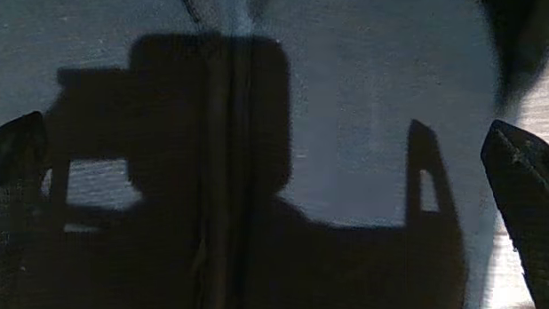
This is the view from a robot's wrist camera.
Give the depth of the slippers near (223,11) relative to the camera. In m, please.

roughly 0.155 metres

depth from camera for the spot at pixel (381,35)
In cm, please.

roughly 16.4 centimetres

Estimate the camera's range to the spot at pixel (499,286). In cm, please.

roughly 17.2 centimetres

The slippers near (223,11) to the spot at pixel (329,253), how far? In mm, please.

roughly 73 millimetres

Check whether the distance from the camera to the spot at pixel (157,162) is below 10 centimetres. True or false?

false

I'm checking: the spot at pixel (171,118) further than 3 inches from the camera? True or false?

true

